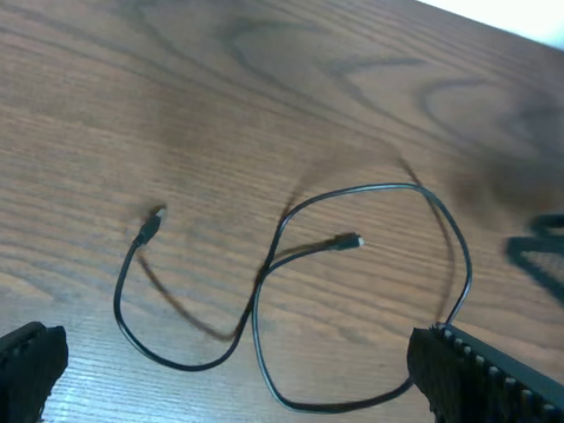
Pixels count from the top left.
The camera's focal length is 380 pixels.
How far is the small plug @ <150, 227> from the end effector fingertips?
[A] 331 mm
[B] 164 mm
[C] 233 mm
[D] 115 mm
C
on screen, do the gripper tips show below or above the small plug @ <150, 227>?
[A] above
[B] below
B
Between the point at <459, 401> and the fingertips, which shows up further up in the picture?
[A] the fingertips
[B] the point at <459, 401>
A
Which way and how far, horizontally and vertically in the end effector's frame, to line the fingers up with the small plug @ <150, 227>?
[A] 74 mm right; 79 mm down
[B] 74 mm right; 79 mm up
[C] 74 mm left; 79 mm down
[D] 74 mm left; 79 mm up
C
